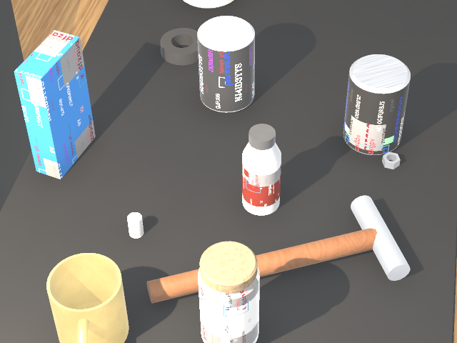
Query: Would the jar @ <229, 294> be more than 2 metres from the camera in this shot?
a: No
b: Yes
Result: a
Query: Measure the box @ <56, 103> to the jar @ <229, 294>, straight line.
a: 0.344 metres
b: 0.696 metres
c: 0.170 metres
d: 1.408 metres
Result: a
Query: Is point <239, 7> farther from the camera than the nut @ <390, 163>, or is it the other way around?
a: point <239, 7>
b: the nut @ <390, 163>
Result: a
Query: Depth estimate for the bottle @ <261, 171>, please.
a: 1.056 metres
b: 0.483 metres
Result: a
Query: Work out how far the box @ <56, 103> is from the camera's viewpoint.
a: 1.089 metres
b: 2.062 metres
Result: a
Query: How far into the scene is point <73, 94>, counting from the camera?
a: 0.545 metres
b: 1.121 metres
Result: b
